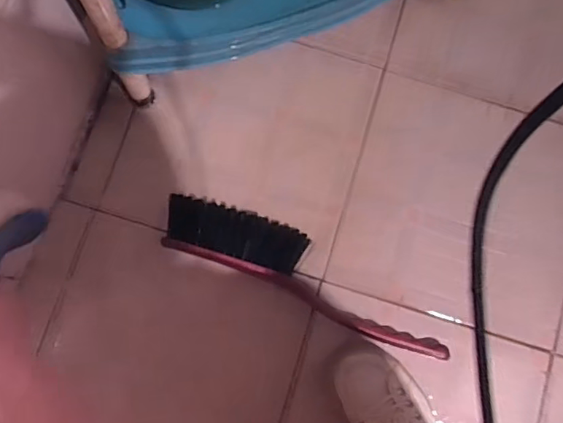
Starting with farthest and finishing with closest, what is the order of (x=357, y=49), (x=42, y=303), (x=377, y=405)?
(x=357, y=49) → (x=42, y=303) → (x=377, y=405)

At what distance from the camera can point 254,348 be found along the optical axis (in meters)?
0.658

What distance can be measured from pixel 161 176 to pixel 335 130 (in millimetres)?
235

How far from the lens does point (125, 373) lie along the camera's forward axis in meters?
0.664

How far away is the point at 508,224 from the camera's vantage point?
2.334 feet

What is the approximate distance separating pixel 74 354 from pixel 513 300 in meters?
0.566

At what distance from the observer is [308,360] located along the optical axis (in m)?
0.645

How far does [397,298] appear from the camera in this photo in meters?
0.653

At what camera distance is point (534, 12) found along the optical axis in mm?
705

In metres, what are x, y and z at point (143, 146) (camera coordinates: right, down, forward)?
(-0.181, -0.084, 0.698)

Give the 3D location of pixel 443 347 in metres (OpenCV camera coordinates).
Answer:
(0.197, 0.165, 0.648)

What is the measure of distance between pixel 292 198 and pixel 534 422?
409 millimetres

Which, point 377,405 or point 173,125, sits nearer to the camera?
point 377,405

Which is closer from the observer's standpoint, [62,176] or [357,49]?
[62,176]

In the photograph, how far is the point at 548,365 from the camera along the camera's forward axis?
0.651 meters

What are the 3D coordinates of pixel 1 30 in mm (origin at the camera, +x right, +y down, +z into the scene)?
(-248, -161, 474)

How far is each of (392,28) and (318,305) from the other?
1.302ft

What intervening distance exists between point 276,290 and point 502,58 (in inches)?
16.98

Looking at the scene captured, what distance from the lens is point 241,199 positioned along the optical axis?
0.690m

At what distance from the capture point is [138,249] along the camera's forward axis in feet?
2.203

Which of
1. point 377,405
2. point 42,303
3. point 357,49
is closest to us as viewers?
point 377,405

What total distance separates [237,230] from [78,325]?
23.0 centimetres

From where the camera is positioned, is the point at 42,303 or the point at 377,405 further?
the point at 42,303
